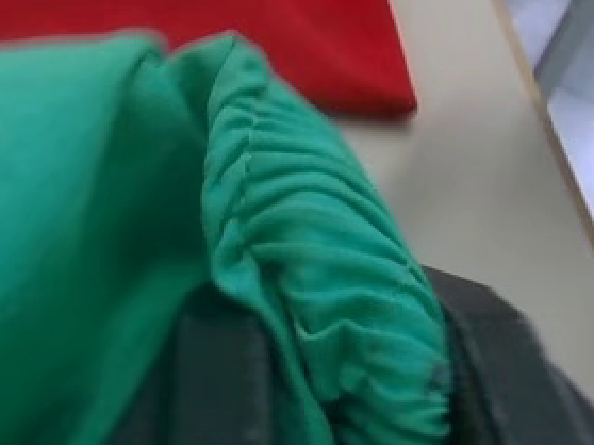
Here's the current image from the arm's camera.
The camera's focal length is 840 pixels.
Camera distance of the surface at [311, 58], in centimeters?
27.8 centimeters
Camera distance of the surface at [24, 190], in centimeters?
8.3 centimeters
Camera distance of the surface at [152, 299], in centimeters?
8.9 centimeters
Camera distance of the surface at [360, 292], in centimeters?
7.2 centimeters
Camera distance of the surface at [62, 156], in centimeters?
8.6 centimeters
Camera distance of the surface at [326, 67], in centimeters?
27.7 centimeters
